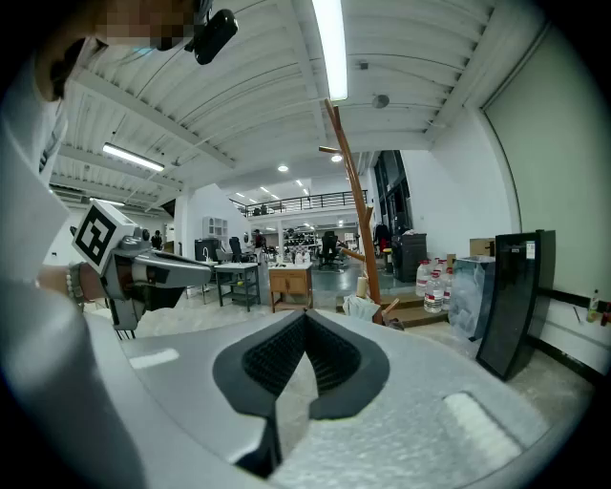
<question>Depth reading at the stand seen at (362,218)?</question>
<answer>1.5 ft.</answer>
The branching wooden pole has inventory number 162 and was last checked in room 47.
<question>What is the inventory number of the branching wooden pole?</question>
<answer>Number 162</answer>
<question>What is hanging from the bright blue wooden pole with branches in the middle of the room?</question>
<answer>The pole is brown, not bright blue.</answer>
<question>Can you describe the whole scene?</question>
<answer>A gripper with dark ribbed fingers is in the foreground of a large, white-walled indoor workspace. A person on the left holds another device with a patterned marker on it. Behind are a branching wooden pole, tables, chairs, large water bottles and a dark upright cabinet or fridge.</answer>
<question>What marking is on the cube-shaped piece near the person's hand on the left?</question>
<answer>It has a black and white square marker pattern, like a tracking tag.</answer>
